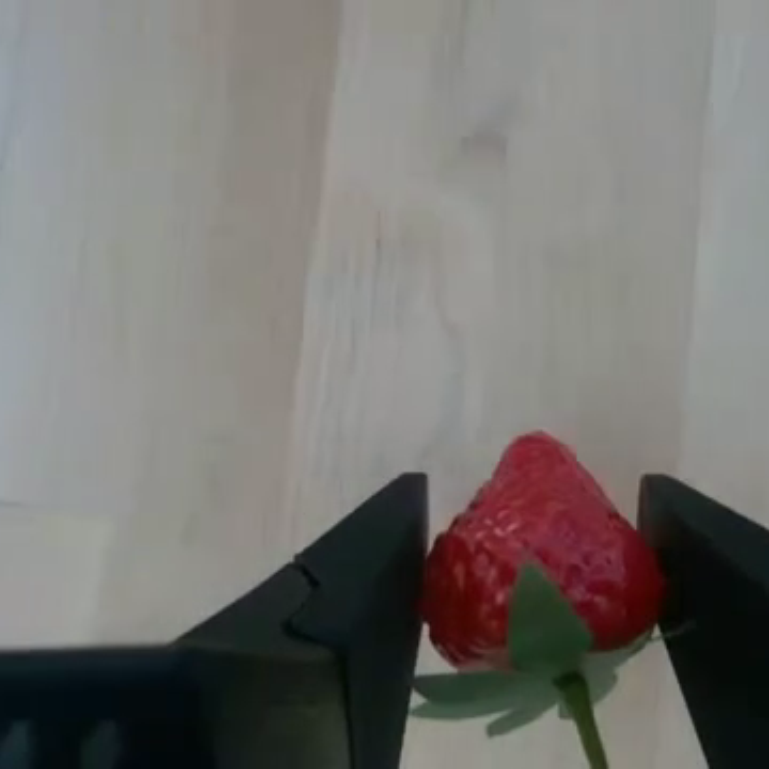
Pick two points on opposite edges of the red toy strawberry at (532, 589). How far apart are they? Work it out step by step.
Actual span ≈ 3.0 cm
Edges: (428, 558), (653, 625)
Span in the image = √((653 - 428)² + (625 - 558)²) = 235 px
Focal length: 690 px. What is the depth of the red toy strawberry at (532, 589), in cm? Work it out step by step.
Depth = focal length · actual span / span in the image = 690 · 3.0 / 235 = 8.8 cm
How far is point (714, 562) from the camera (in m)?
0.081
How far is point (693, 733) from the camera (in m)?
0.151
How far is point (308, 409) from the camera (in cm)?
17.4
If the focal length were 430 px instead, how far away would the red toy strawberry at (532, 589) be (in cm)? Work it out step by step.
Depth = focal length · actual span / span in the image = 430 · 3.0 / 235 = 5.5 cm
